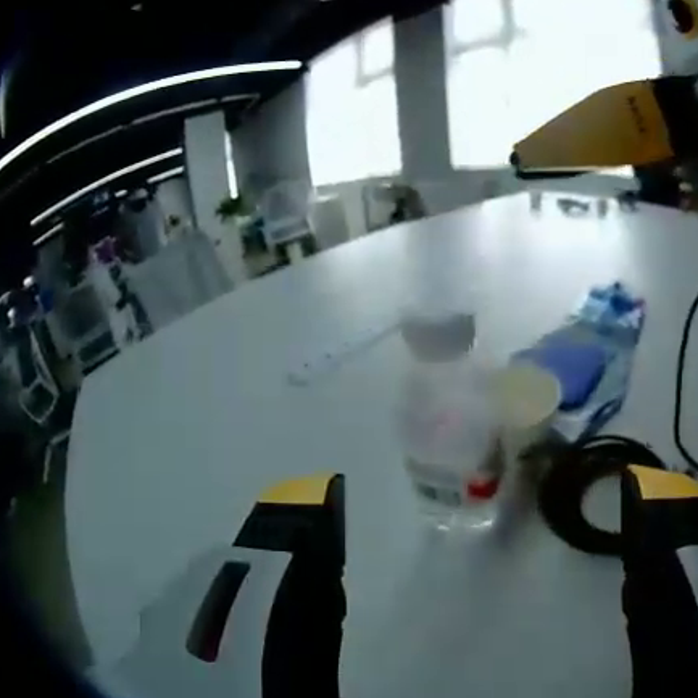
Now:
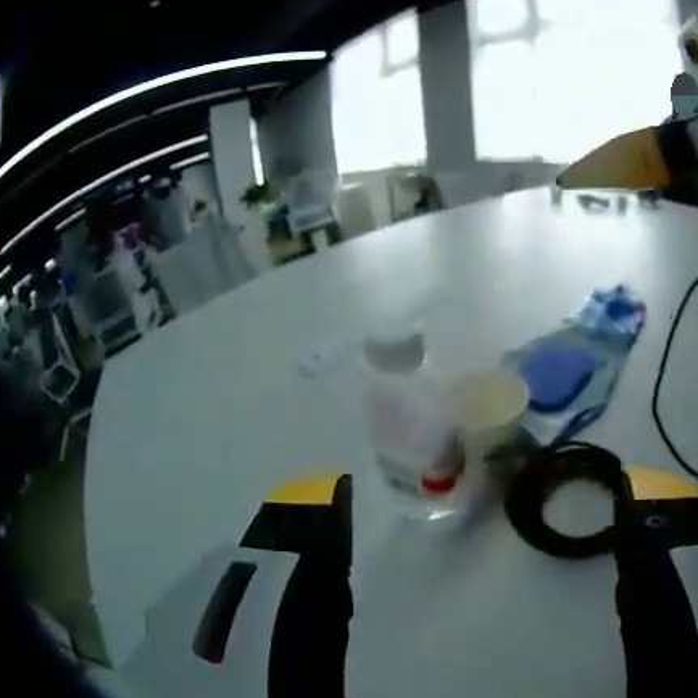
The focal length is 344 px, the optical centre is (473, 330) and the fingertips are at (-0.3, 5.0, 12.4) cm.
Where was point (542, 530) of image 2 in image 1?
[584, 529]
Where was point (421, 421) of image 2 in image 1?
[454, 420]
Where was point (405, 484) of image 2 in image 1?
[442, 491]
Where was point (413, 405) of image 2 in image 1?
[447, 401]
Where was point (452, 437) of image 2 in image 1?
[495, 435]
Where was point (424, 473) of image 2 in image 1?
[470, 476]
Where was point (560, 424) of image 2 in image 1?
[582, 420]
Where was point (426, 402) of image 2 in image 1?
[469, 395]
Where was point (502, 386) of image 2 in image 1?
[527, 382]
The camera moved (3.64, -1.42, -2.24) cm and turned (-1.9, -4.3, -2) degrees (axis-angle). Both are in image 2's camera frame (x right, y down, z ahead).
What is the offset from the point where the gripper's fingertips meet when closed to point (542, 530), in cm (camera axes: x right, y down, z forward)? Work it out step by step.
Same point in image 1: (584, 529)
Lens distortion: too large to triangulate
Estimated depth ~ 23.1 cm
Right of the camera ~ 5.4 cm
Down from the camera ~ 15.7 cm
From the fingertips = (right, down, depth) - fingertips = (5.4, 15.7, 23.1) - (-0.3, 5.0, 12.4) = (5.7, 10.7, 10.7) cm
Between the fingers? no
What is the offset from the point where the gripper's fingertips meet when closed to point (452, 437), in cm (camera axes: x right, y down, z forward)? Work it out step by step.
Same point in image 1: (495, 435)
Lens distortion: small
Without the rotation = (495, 435) rotated by (1.9, 4.3, 2) degrees = (517, 425)
Parallax in x = 517 - 452 = 65 px
Pixels from centre = 517 - 473 = 44 px
Depth = (focal length * move right - pixels from centre * move ahead) / parallax = (344 * 3.64 - 44 * (-2.24)) / 65 = (1252.16 - (-98.56)) / 65 = 1350.72 / 65 = 20.8 cm
Right of the camera ~ -1.3 cm
Down from the camera ~ 6.8 cm
From the fingertips = (right, down, depth) - fingertips = (-1.3, 6.8, 20.8) - (-0.3, 5.0, 12.4) = (-1.0, 1.8, 8.4) cm
Between the fingers? no
